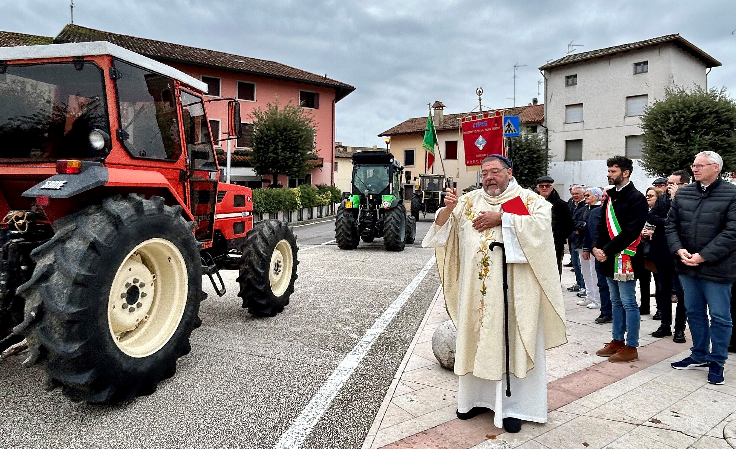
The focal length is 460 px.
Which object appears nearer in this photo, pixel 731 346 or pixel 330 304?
pixel 731 346

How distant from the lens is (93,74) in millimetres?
3318

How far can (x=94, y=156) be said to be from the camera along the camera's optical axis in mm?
3279

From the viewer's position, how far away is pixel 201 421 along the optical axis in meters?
2.89

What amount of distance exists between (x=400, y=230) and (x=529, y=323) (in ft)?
29.7

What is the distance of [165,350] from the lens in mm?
3301

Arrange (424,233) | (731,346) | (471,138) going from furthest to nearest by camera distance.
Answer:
(424,233) → (471,138) → (731,346)

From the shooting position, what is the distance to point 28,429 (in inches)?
107

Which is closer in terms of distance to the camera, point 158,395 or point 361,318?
point 158,395

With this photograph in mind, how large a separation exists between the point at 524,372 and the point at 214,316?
3.76 meters

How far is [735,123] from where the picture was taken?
2131 cm

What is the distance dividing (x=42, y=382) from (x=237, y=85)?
27.8 metres

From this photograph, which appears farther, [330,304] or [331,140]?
[331,140]

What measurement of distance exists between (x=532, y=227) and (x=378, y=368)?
6.07ft

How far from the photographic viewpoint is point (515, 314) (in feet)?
9.37

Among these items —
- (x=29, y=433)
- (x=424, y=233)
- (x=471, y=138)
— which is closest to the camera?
(x=29, y=433)

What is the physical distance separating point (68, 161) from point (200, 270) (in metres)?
1.18

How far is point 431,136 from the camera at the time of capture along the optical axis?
1617 cm

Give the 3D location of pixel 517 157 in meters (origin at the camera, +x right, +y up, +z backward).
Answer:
(9.26, 4.16, -28.86)

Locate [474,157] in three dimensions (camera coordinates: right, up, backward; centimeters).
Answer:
(225, 141, -981)

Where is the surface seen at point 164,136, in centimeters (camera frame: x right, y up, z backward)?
(-173, 75, -394)

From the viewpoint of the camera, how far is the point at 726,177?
70.6ft

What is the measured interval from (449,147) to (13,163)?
35.2m
